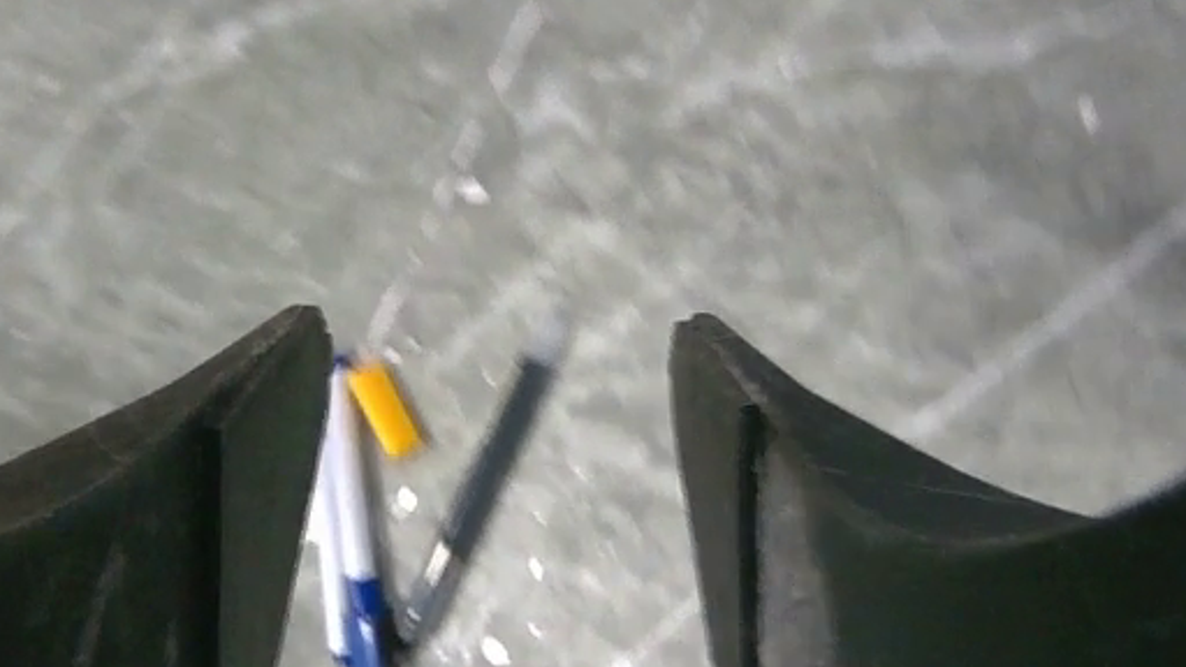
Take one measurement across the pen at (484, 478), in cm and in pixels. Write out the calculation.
Actual size ≈ 11.4 cm
Edge pixels: (410, 642), (561, 313)
Size in pixels = √((561 - 410)² + (642 - 313)²) = 362 px
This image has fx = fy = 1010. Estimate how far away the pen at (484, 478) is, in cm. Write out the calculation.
Distance from the camera = focal length × actual size / size in pixels = 1010 × 11.4 / 362 = 31.8 cm
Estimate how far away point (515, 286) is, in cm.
31.7
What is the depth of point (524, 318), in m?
0.314
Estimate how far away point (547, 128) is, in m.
0.320
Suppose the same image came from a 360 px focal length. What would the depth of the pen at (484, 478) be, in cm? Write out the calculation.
Distance from the camera = focal length × actual size / size in pixels = 360 × 11.4 / 362 = 11.3 cm
